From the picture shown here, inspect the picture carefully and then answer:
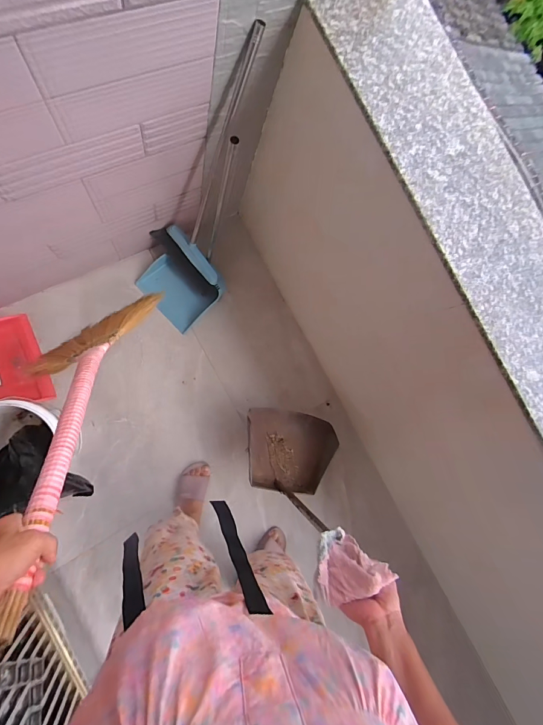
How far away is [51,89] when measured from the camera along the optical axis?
0.50 m

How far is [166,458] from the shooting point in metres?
1.17

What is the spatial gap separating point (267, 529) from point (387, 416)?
56.3cm

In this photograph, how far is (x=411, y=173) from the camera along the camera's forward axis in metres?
0.58

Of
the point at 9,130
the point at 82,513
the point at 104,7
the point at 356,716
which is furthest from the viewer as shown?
the point at 82,513

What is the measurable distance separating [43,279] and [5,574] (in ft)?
3.14

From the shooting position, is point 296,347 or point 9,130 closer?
point 9,130

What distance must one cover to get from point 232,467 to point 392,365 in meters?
0.64

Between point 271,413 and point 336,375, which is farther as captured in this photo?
point 336,375

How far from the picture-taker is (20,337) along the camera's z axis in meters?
1.04

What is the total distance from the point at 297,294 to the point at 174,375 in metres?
0.51

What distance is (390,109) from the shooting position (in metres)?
0.58

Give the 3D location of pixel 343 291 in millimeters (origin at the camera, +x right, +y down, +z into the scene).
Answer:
(211, -211, 1010)

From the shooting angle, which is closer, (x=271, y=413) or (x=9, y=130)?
(x=9, y=130)

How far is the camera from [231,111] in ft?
2.28

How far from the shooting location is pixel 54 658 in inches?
35.53

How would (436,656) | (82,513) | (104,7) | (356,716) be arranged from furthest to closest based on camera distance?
(436,656), (82,513), (104,7), (356,716)

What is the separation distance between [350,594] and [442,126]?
782 millimetres

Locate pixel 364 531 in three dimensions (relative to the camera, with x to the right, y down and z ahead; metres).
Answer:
(0.368, 0.669, 1.393)

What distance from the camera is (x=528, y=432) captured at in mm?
613

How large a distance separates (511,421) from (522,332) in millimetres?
170

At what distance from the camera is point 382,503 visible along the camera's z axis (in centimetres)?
134.6

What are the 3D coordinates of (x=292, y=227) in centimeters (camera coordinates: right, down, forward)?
(6.3, -42.2, 105.6)
